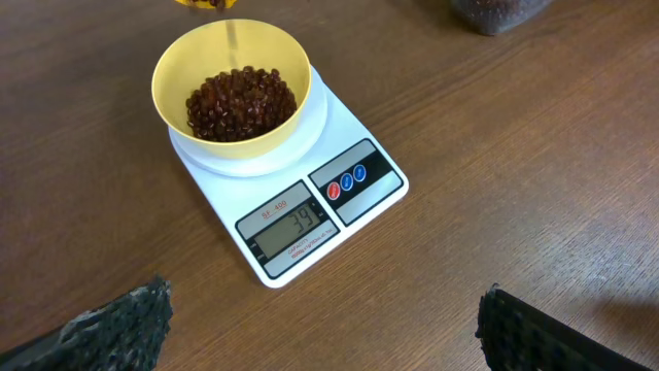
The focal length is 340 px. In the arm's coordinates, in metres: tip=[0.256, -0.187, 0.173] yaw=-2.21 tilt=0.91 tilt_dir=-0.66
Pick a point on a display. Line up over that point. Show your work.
Display: at (301, 221)
Spot straight below the gripper: (322, 332)
Offset right in the image ≈ -0.020 m
Offset up in the image ≈ 0.085 m
Image right, in the arm's axes = (cos(yaw), sin(yaw)) = (cos(-2.21), sin(-2.21)) = (-0.597, -0.803)
Image up, in the arm's axes = (-sin(yaw), cos(yaw)) = (0.803, -0.597)
Move = offset right × image right + offset up × image up = -0.020 × (-0.597, -0.803) + 0.085 × (0.803, -0.597) = (0.080, -0.035) m
New position = tip + move = (0.256, -0.187) + (0.080, -0.035) = (0.336, -0.222) m
Length of the move = √(0.080² + (-0.035)²) = 0.087 m
Lined up to begin with (within 0.02 m)? 0.087 ≥ 0.02, so no
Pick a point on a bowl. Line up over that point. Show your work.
Bowl: at (202, 55)
Spot straight below the gripper: (322, 332)
Offset right in the image ≈ -0.107 m
Offset up in the image ≈ 0.212 m
Image right, in the arm's axes = (cos(yaw), sin(yaw)) = (cos(-2.21), sin(-2.21)) = (-0.597, -0.803)
Image up, in the arm's axes = (-sin(yaw), cos(yaw)) = (0.803, -0.597)
Move = offset right × image right + offset up × image up = -0.107 × (-0.597, -0.803) + 0.212 × (0.803, -0.597) = (0.234, -0.041) m
New position = tip + move = (0.256, -0.187) + (0.234, -0.041) = (0.490, -0.228) m
Length of the move = √(0.234² + (-0.041)²) = 0.238 m
Lined up to begin with (within 0.02 m)? 0.238 ≥ 0.02, so no
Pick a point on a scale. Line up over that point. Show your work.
Scale: at (293, 197)
Spot straight below the gripper: (322, 332)
Offset right in the image ≈ -0.026 m
Offset up in the image ≈ 0.104 m
Image right, in the arm's axes = (cos(yaw), sin(yaw)) = (cos(-2.21), sin(-2.21)) = (-0.597, -0.803)
Image up, in the arm's axes = (-sin(yaw), cos(yaw)) = (0.803, -0.597)
Move = offset right × image right + offset up × image up = -0.026 × (-0.597, -0.803) + 0.104 × (0.803, -0.597) = (0.099, -0.041) m
New position = tip + move = (0.256, -0.187) + (0.099, -0.041) = (0.355, -0.228) m
Length of the move = √(0.099² + (-0.041)²) = 0.107 m
Lined up to begin with (within 0.02 m)? 0.107 ≥ 0.02, so no
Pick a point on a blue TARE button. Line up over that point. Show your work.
Blue TARE button: at (360, 170)
Spot straight below the gripper: (322, 332)
Offset right in the image ≈ 0.032 m
Offset up in the image ≈ 0.132 m
Image right, in the arm's axes = (cos(yaw), sin(yaw)) = (cos(-2.21), sin(-2.21)) = (-0.597, -0.803)
Image up, in the arm's axes = (-sin(yaw), cos(yaw)) = (0.803, -0.597)
Move = offset right × image right + offset up × image up = 0.032 × (-0.597, -0.803) + 0.132 × (0.803, -0.597) = (0.087, -0.105) m
New position = tip + move = (0.256, -0.187) + (0.087, -0.105) = (0.343, -0.292) m
Length of the move = √(0.087² + (-0.105)²) = 0.136 m
Lined up to begin with (within 0.02 m)? 0.136 ≥ 0.02, so no
